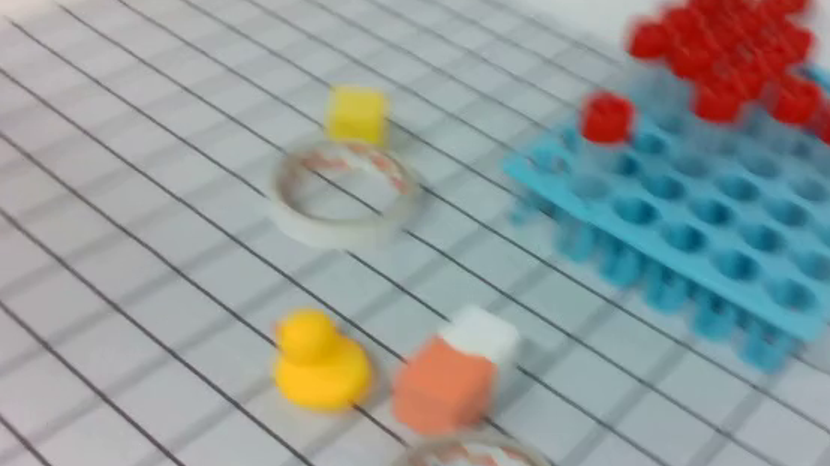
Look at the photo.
- The tape roll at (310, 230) remains still. In the picture, must the yellow cube at (357, 110) travel down or up to get to it?
A) up
B) down
- B)
- Looking at the gripper camera image, is the yellow cube at (357, 110) narrower than 0.07 meters?
A) Yes
B) No
- A)
- Please state how far the duck at (321, 372) has to travel left/right, up/down and forward/back, in directions relative to the camera, to get to the tape roll at (310, 230).
A) left: 0.021 meters / down: 0.074 meters / forward: 0.092 meters
B) right: 0.021 meters / up: 0.074 meters / forward: 0.092 meters
C) right: 0.021 meters / down: 0.074 meters / forward: 0.092 meters
D) left: 0.021 meters / up: 0.074 meters / forward: 0.092 meters
- D)
- Quick one: the duck narrower than 0.07 meters?
A) Yes
B) No
- A)
